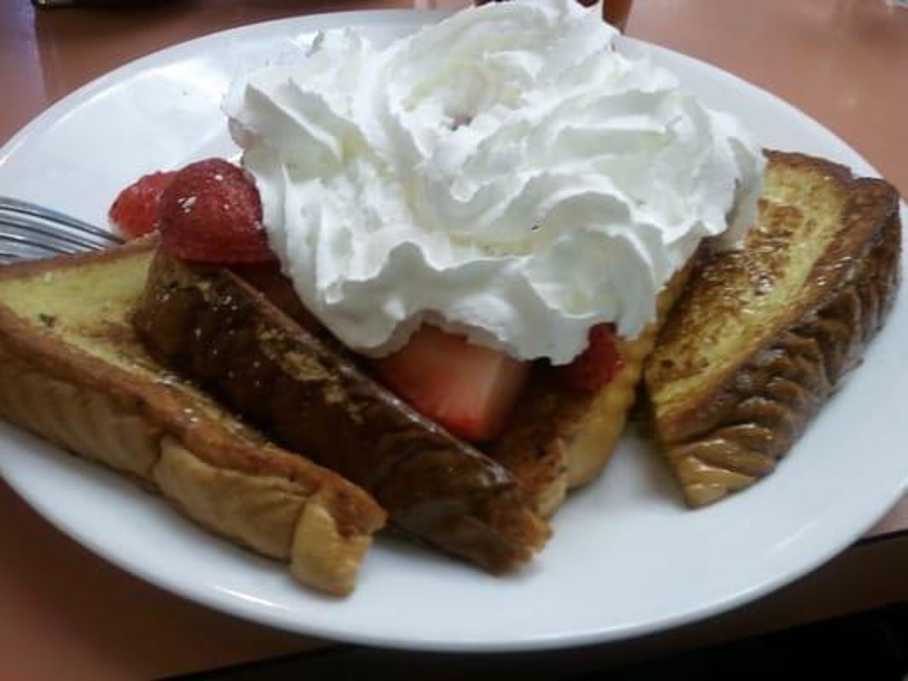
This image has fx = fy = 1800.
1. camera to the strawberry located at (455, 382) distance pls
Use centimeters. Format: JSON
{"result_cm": 42.8}
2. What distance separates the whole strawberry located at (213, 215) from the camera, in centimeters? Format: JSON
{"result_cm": 44.2}
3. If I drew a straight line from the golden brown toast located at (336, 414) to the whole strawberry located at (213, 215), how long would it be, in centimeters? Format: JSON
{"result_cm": 6.3}
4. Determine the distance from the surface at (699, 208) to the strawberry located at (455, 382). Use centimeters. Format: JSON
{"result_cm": 8.5}
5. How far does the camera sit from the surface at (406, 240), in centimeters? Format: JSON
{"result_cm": 42.4}
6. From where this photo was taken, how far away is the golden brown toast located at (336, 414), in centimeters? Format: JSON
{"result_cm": 41.6}
